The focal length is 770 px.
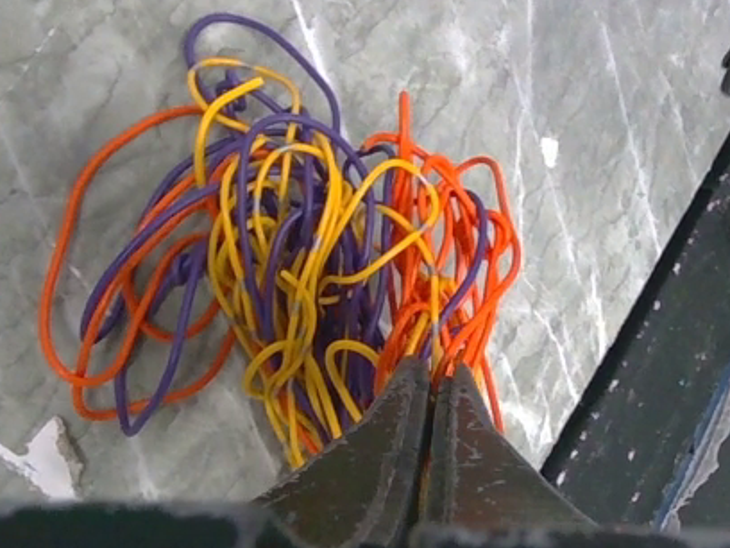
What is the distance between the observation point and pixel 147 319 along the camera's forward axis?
18.1 centimetres

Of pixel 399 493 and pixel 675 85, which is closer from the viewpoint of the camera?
pixel 399 493

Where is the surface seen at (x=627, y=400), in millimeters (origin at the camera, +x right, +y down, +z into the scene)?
(100, 48, 284)

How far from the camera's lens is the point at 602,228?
278mm

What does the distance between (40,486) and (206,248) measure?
0.06 metres

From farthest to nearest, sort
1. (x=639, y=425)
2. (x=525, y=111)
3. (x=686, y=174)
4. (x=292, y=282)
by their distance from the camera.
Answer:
(x=686, y=174) > (x=639, y=425) > (x=525, y=111) > (x=292, y=282)

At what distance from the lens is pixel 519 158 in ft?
0.83

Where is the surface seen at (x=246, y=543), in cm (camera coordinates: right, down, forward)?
(-0.5, 1.2, 3.6)

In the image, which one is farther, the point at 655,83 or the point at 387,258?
the point at 655,83

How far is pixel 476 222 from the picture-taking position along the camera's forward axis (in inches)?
6.86

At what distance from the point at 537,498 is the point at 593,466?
0.21m

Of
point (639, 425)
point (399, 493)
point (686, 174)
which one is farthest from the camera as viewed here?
point (686, 174)

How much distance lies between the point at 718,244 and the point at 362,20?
19.6 cm

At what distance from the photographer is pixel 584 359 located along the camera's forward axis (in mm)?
271

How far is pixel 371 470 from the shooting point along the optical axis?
0.09m

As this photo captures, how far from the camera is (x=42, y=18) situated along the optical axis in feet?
0.56

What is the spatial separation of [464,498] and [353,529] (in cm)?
1.4

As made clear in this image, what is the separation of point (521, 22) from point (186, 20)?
116 millimetres

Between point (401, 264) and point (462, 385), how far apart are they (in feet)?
0.17

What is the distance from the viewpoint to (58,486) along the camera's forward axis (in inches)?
6.78

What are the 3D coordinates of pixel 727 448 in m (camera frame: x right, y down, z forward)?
(0.159, 0.077, 0.320)

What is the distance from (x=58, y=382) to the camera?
6.79 inches

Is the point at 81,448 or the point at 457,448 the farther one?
the point at 81,448
